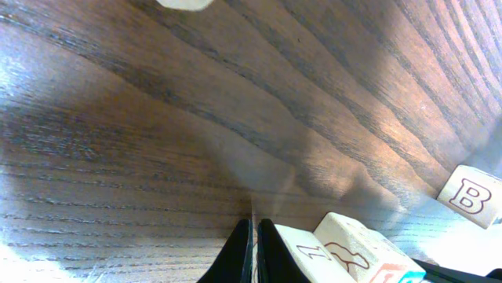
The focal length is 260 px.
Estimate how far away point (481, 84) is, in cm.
13.8
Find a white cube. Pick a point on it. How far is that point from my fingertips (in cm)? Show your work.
Where the fingertips would meet: pixel (250, 232), depth ≈ 9.5 cm
White cube: pixel (471, 192), depth ≈ 16.0 cm
Ahead = object depth - fingertip depth = 16.0 - 9.5 = 6.5 cm
Right of the fingertips ≈ 14.0 cm
Down from the fingertips ≈ -0.1 cm
Total distance = √(ahead² + right² + down²) = √(6.5² + 14.0² + (-0.1)²) = 15.4 cm
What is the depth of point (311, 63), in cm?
7.9
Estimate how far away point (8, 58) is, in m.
0.047
